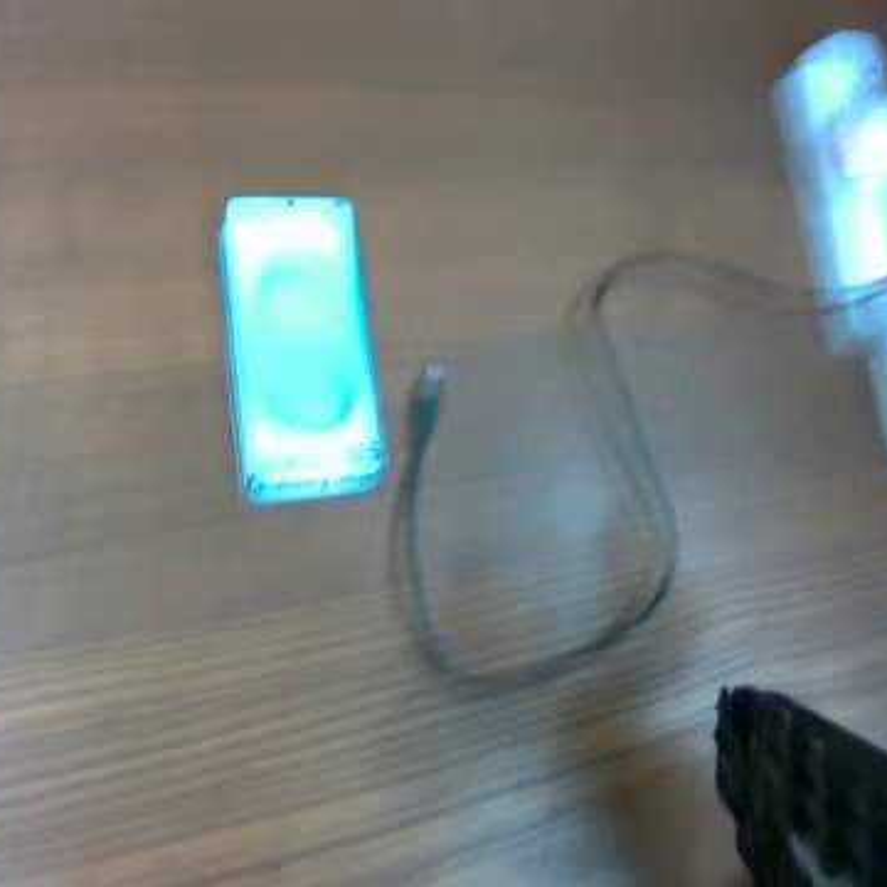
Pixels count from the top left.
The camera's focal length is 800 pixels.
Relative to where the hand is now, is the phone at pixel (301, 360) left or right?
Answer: Looks like left.
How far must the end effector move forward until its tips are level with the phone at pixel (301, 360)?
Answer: 31.1 cm in the pointing direction.
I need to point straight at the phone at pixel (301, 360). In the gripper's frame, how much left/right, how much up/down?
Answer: It's 3.0 cm to the left and 6.7 cm down in the gripper's frame.
